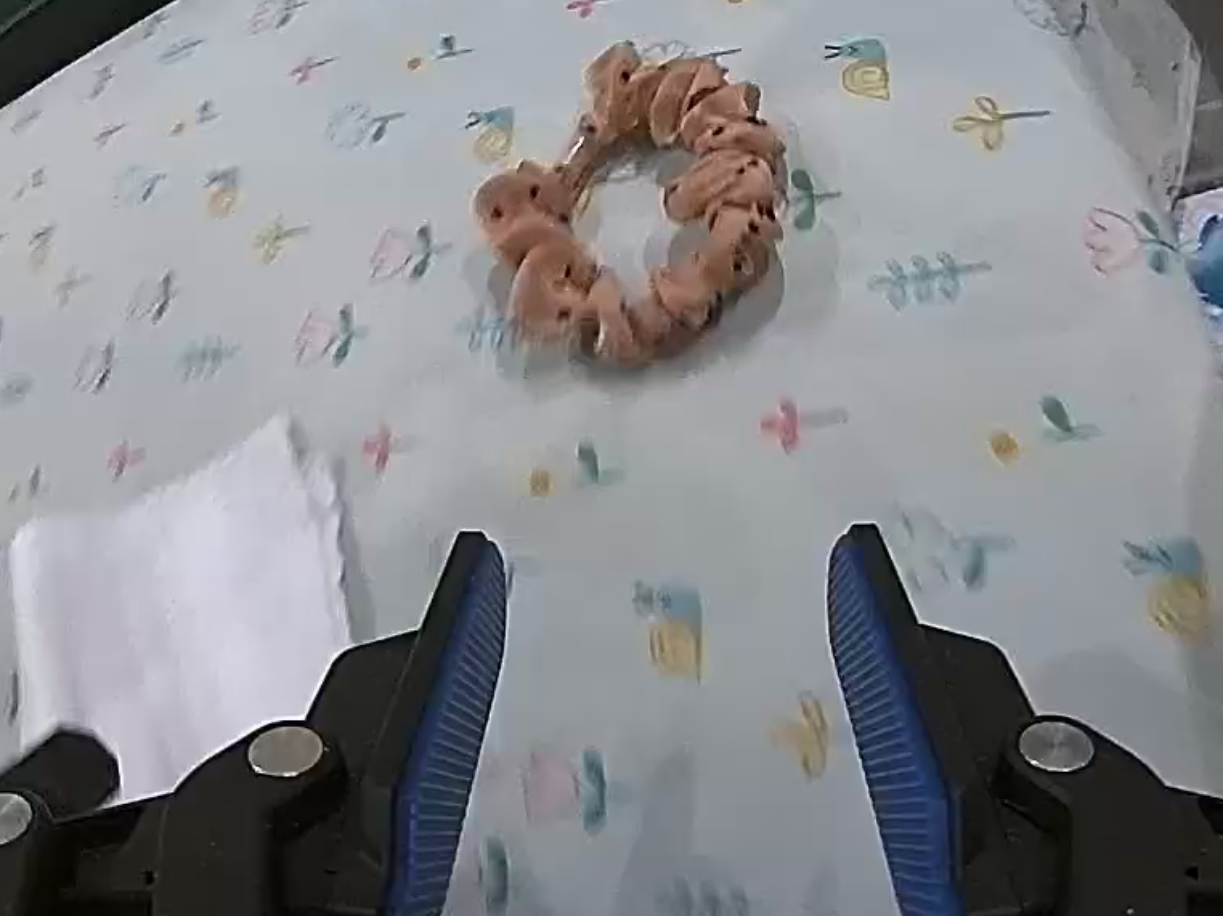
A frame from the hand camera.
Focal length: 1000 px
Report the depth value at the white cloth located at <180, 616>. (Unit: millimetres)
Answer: Approximately 232 millimetres.
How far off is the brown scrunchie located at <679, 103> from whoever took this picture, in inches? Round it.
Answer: Approximately 9 inches.
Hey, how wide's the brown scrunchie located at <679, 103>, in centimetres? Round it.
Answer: Approximately 7 centimetres.
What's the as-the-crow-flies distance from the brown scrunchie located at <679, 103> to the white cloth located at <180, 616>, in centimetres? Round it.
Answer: Approximately 18 centimetres.
